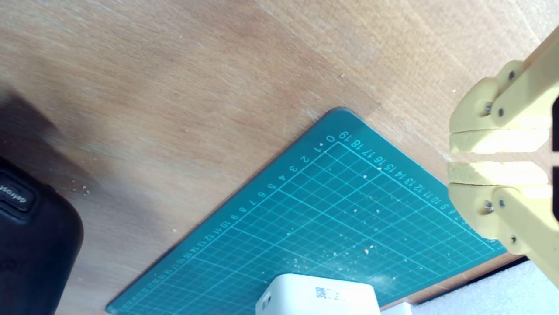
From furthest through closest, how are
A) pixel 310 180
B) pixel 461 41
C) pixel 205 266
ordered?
pixel 205 266 > pixel 310 180 > pixel 461 41

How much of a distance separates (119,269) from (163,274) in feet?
0.167

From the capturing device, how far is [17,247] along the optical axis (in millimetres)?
198

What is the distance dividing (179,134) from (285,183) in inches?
3.94

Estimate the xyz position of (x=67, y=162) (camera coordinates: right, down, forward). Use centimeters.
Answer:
(-16.5, -0.2, 26.3)

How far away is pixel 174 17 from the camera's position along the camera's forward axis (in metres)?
0.186

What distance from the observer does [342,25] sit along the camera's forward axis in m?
0.193

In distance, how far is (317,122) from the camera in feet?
0.794

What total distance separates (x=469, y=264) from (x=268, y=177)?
288 mm

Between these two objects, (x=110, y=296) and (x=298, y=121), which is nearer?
(x=298, y=121)

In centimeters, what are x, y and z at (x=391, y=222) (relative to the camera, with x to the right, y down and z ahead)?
(12.3, 5.8, 32.8)

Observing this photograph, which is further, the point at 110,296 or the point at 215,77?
the point at 110,296

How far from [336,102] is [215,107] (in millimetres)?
86

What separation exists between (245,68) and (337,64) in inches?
2.36

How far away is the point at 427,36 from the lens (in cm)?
20.0

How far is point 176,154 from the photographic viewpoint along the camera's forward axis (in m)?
0.260

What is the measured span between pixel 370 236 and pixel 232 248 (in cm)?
15.0

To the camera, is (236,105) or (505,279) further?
(505,279)

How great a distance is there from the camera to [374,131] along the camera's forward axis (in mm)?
248

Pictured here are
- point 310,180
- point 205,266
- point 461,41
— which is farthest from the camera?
point 205,266

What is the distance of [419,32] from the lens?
198mm

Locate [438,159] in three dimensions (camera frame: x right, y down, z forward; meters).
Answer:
(0.140, -0.005, 0.270)

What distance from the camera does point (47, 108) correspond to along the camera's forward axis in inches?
8.90
